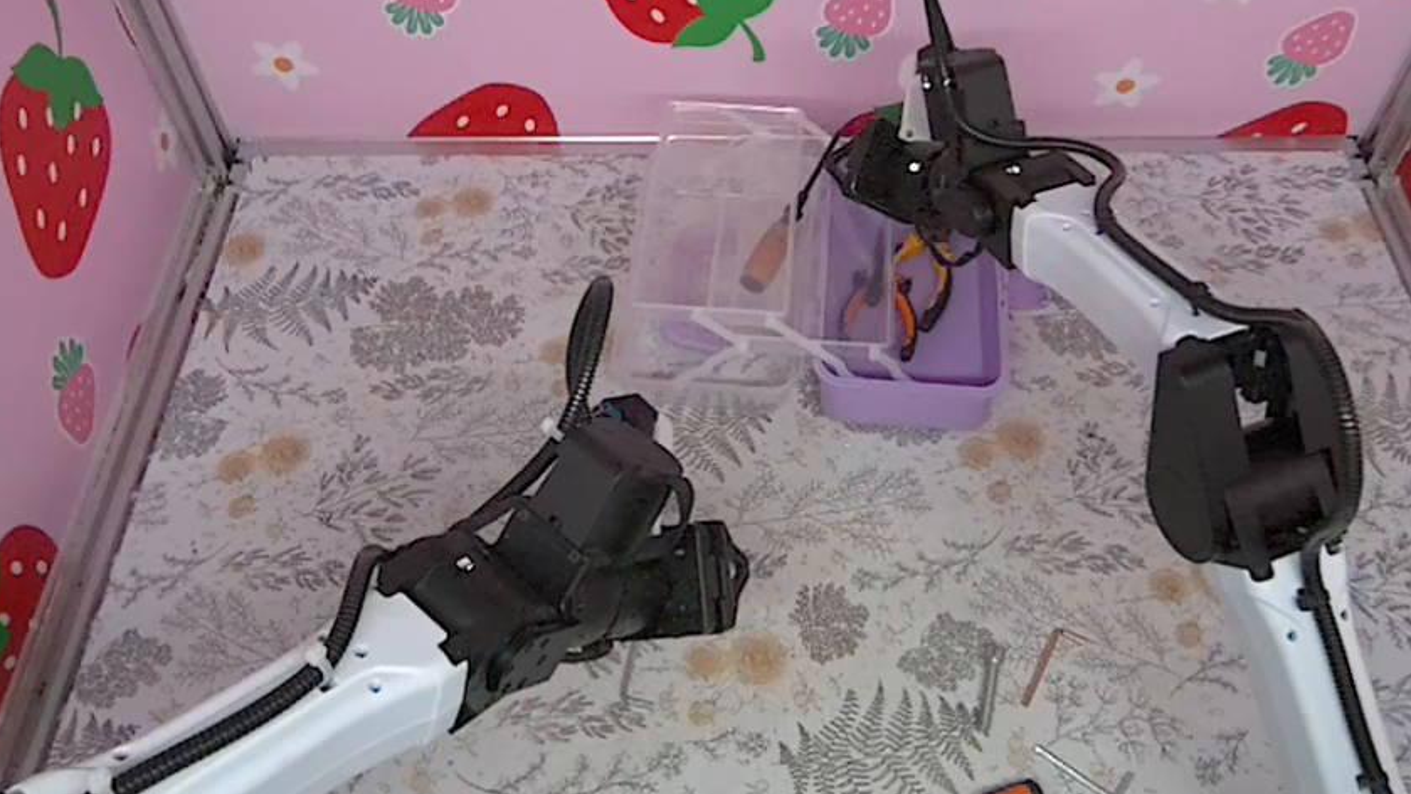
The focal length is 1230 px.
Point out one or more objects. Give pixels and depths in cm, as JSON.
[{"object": "silver hex key", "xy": [1056, 761], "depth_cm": 85.7}, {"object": "red hex key", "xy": [1033, 685], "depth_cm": 89.4}]
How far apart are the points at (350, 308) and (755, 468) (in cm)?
40.4
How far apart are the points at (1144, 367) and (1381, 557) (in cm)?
39.8
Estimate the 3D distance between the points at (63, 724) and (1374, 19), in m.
1.26
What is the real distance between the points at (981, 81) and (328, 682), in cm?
58.2
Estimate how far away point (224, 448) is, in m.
1.02
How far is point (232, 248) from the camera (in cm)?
116.9
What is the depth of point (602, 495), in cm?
62.3
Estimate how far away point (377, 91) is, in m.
1.22
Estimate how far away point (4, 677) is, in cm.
93.8
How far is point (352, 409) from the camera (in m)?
1.05
